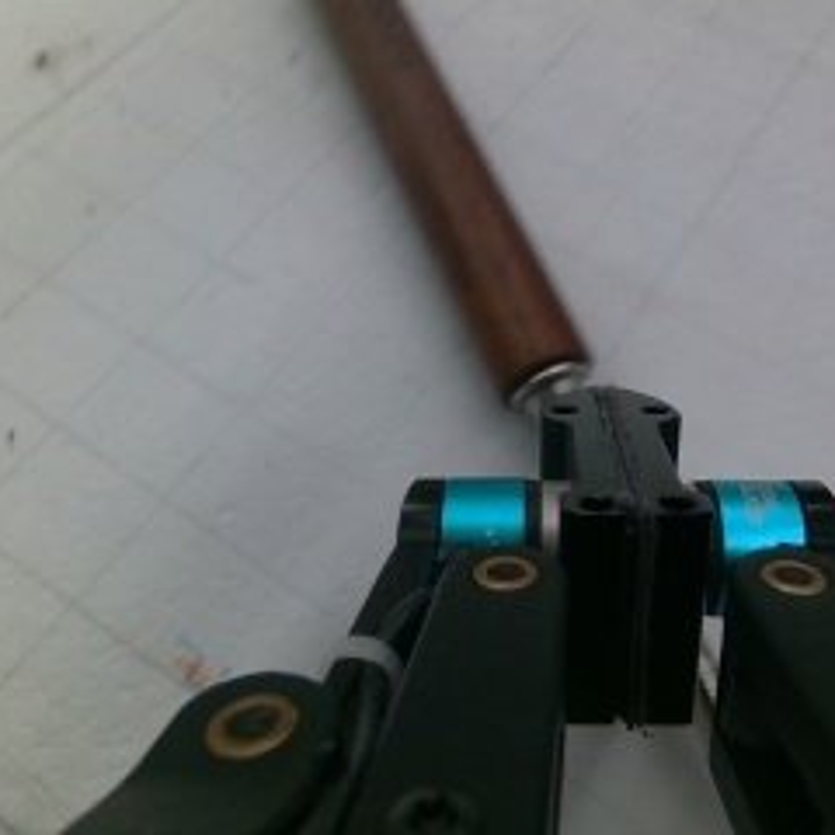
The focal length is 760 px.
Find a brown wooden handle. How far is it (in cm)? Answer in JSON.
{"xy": [447, 186], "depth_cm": 13.7}
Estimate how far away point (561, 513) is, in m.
0.074
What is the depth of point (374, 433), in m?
0.128
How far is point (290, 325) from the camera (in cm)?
13.6
